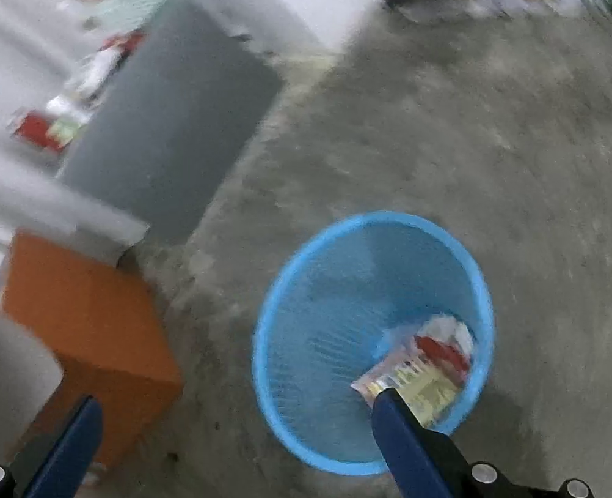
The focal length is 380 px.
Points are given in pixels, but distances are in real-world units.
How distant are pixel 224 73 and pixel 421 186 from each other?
594 millimetres

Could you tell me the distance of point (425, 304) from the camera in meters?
0.516

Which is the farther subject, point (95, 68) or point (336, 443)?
point (95, 68)

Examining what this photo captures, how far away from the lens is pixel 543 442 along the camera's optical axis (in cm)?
35.9

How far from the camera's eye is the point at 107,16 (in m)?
0.716

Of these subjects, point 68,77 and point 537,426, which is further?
point 68,77

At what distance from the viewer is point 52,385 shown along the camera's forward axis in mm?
488

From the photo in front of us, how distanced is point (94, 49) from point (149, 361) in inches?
35.64

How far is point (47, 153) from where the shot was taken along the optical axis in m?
0.931

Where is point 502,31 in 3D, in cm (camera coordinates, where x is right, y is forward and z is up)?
(45.5, 64.8, 48.5)

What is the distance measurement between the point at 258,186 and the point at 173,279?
1.122 ft

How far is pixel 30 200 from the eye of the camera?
88.2cm

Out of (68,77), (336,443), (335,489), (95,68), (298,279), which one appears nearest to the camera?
(336,443)

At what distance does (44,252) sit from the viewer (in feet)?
2.553

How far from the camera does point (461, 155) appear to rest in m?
0.610

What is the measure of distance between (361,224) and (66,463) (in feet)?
1.162

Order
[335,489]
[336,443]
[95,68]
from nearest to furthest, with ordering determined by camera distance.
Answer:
1. [336,443]
2. [335,489]
3. [95,68]

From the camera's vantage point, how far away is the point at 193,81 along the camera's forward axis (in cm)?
85.4

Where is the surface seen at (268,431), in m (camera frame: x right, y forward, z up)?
(-0.058, 0.604, -0.316)

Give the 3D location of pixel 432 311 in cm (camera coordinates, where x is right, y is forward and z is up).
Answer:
(18.3, 51.6, -8.3)

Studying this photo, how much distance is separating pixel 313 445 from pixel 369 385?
0.484 ft

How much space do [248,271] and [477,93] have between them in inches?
23.94

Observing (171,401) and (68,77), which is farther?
(68,77)
